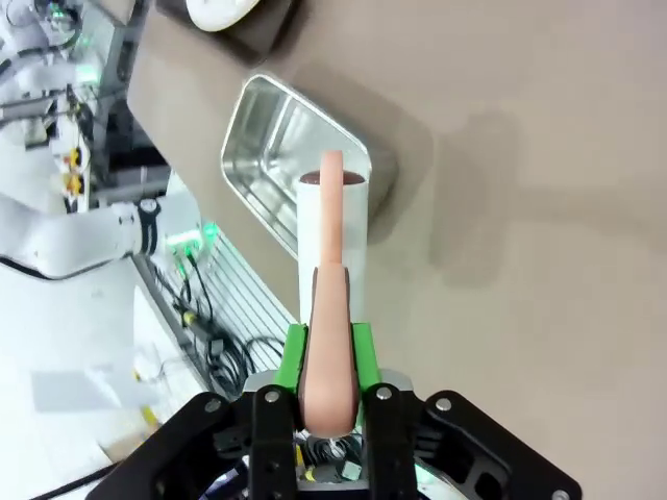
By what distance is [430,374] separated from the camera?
1.123 feet

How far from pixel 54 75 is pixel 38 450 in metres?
2.009

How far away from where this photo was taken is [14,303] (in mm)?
2191

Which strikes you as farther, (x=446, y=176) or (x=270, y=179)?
(x=270, y=179)

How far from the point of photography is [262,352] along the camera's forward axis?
0.775m

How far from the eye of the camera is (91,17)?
4.544ft

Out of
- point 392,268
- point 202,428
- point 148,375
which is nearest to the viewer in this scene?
point 202,428

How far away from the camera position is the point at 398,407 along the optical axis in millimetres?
102

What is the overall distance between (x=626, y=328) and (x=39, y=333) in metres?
3.255

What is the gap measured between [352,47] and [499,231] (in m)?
0.219

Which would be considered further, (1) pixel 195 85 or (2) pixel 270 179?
(1) pixel 195 85

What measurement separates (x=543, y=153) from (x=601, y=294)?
0.368 ft

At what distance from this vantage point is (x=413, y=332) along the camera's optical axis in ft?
1.139

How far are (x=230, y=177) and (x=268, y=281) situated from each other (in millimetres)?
144

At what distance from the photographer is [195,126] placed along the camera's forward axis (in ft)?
1.728

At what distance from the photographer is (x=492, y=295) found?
0.289 m

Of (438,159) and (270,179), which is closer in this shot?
(438,159)

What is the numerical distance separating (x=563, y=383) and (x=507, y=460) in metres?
0.232

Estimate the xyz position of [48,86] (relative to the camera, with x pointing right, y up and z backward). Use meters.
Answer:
(-1.282, 0.760, -1.209)

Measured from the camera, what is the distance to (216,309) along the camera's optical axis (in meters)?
0.868

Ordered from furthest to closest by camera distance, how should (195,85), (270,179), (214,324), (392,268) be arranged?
(214,324) > (195,85) > (270,179) > (392,268)

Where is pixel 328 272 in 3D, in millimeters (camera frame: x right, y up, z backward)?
(-3, -7, -164)

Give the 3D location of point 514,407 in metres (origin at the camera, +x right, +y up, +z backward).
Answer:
(0.157, -0.133, -0.289)
